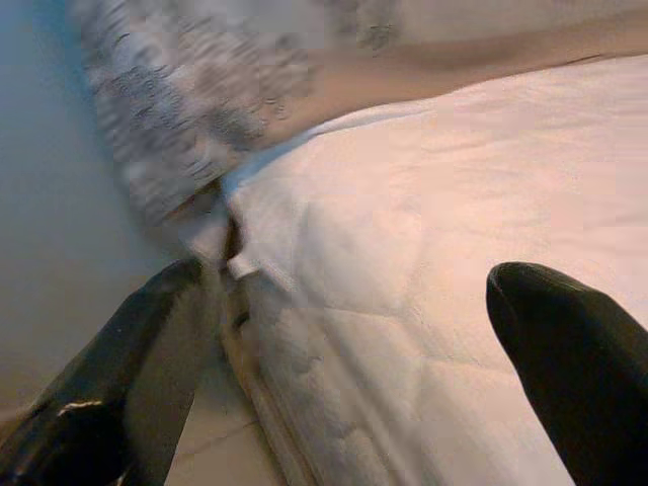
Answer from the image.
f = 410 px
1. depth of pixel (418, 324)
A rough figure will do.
Its depth is about 27 cm.
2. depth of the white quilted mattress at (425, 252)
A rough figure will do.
Its depth is about 31 cm.
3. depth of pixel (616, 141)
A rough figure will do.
Its depth is about 43 cm.
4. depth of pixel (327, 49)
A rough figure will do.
Its depth is about 46 cm.
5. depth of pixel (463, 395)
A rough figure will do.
Its depth is about 23 cm.
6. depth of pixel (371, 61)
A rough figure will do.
Its depth is about 49 cm.
